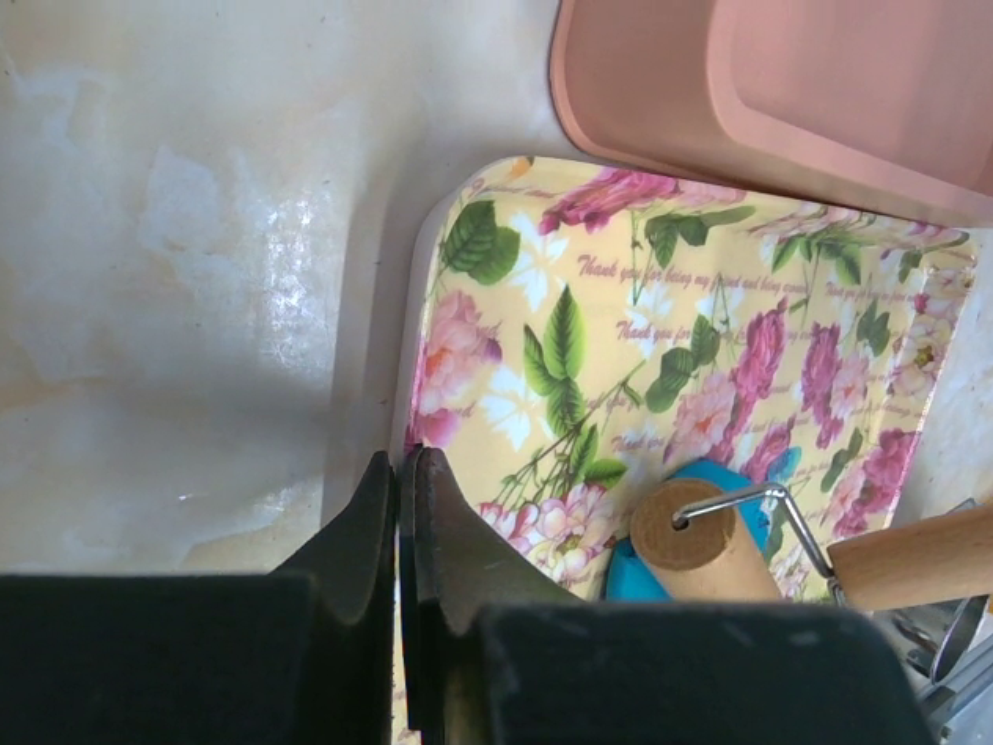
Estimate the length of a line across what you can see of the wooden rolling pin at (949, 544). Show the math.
True size ~ 2.3 cm
Edge pixels: (945, 515), (959, 597)
Size in the image = sqrt((959 - 945)**2 + (597 - 515)**2) = 83 px
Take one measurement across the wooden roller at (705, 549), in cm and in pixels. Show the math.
True size ~ 2.9 cm
Edge pixels: (655, 575), (746, 529)
Size in the image = sqrt((746 - 655)**2 + (575 - 529)**2) = 102 px
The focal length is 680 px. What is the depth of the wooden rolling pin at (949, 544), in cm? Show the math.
Distance = focal length * true size / size in the image = 680 * 2.3 / 83 = 18.8 cm
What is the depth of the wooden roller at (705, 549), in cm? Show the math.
Distance = focal length * true size / size in the image = 680 * 2.9 / 102 = 19.3 cm
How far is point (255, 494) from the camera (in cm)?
14.1
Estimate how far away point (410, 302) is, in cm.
14.8
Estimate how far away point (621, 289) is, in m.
0.19
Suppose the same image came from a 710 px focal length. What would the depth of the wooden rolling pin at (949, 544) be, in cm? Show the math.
Distance = focal length * true size / size in the image = 710 * 2.3 / 83 = 19.7 cm
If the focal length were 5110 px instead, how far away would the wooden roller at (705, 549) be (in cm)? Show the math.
Distance = focal length * true size / size in the image = 5110 * 2.9 / 102 = 145.3 cm
